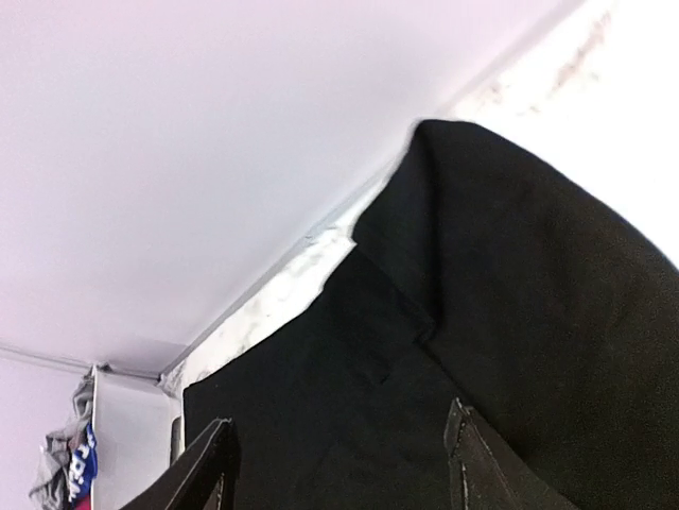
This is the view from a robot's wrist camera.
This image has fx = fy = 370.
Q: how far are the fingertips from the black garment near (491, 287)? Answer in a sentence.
The Euclidean distance from the gripper fingertips to the black garment near (491, 287) is 14.2 cm.
